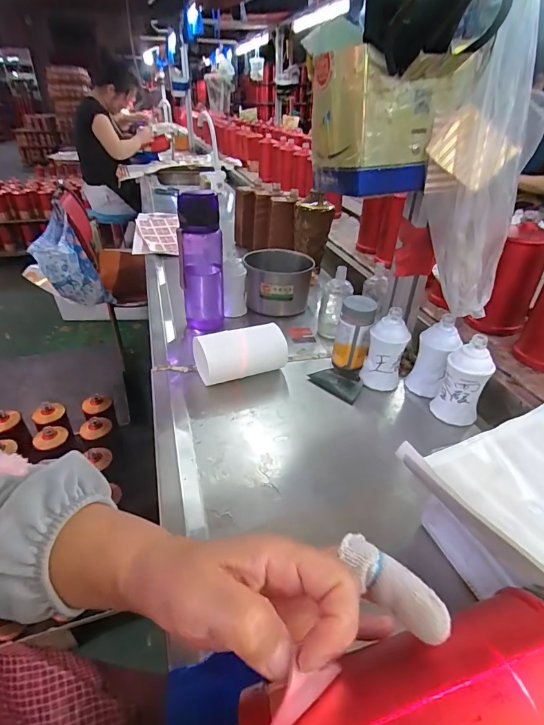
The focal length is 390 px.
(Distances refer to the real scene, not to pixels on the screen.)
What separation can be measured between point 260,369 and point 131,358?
1440mm

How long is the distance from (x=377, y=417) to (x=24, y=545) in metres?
0.478

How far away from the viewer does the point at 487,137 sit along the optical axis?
42.5 cm

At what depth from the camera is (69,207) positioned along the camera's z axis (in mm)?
1591

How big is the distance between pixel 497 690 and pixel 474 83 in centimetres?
51.8

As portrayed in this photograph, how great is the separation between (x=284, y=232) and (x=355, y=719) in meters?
0.970

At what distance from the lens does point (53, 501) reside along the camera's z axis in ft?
0.798

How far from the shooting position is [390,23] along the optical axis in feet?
1.162

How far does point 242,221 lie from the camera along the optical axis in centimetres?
108.0

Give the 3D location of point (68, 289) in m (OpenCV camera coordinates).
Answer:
(-0.671, -0.240, 1.297)

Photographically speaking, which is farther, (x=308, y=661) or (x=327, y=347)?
(x=327, y=347)

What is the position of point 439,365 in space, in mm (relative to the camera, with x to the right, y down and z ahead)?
(236, 5, 563)

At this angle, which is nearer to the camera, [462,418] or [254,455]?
[254,455]

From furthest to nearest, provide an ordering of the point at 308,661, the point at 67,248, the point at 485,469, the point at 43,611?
the point at 67,248, the point at 485,469, the point at 43,611, the point at 308,661

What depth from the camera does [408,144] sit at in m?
0.437

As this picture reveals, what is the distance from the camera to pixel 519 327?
0.676m

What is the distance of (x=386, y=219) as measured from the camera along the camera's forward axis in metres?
1.005

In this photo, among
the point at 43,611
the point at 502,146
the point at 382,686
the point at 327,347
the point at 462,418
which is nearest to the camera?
the point at 382,686

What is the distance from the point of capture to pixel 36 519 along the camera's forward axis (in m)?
0.235

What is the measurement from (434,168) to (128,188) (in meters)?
2.213

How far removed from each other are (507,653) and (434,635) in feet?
0.119

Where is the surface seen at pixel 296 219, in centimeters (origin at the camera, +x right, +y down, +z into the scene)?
(5.7, -33.1, 93.7)

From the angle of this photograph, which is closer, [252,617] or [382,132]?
[252,617]
